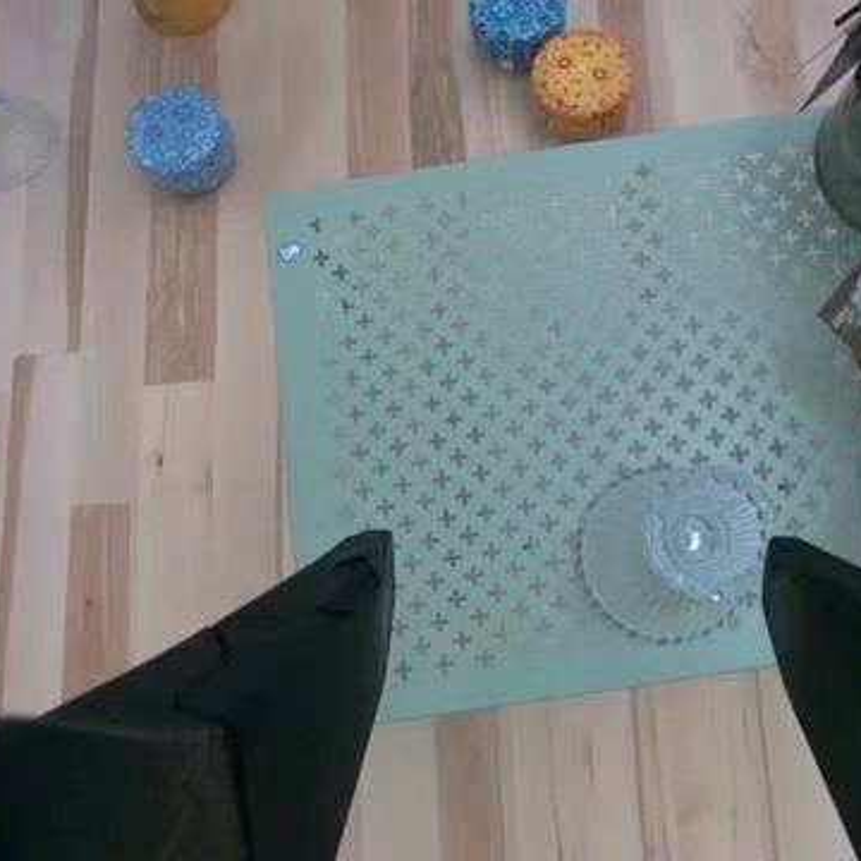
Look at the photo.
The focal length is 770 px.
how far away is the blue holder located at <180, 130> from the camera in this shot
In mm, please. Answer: It's 482 mm away.
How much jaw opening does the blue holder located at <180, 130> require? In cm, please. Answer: That'd be about 6.1 cm.
